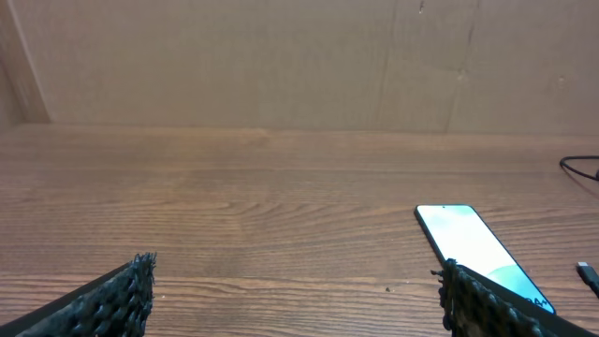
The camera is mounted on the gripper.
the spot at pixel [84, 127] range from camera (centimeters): 60.0
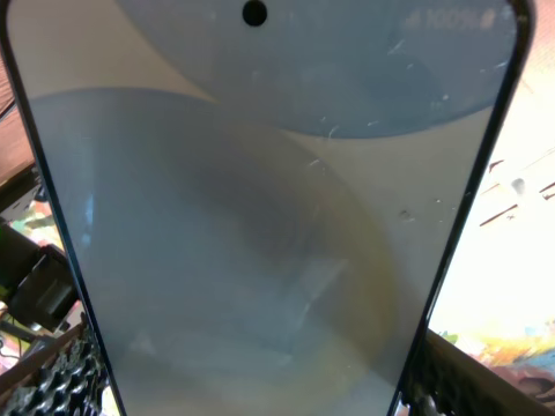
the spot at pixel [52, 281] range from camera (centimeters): 40.9
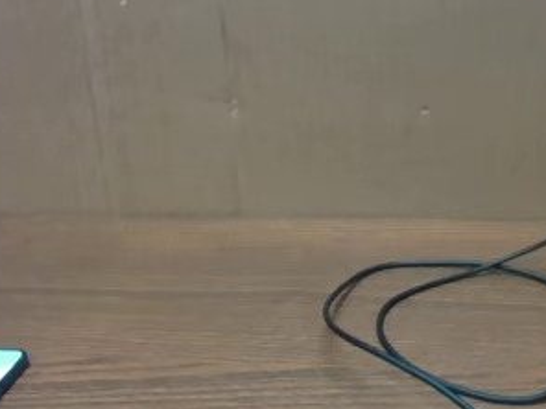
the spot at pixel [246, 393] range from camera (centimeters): 38.6
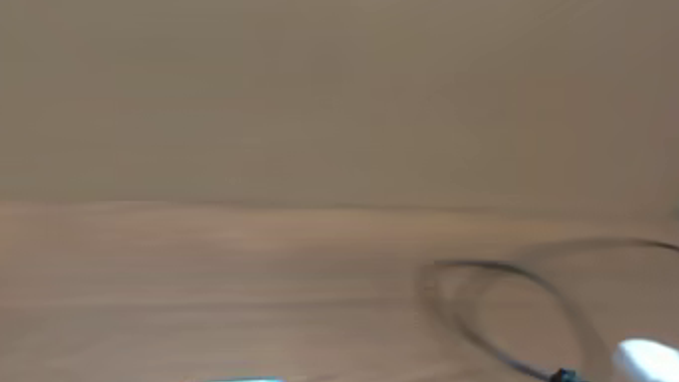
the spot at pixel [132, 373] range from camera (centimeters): 54.4
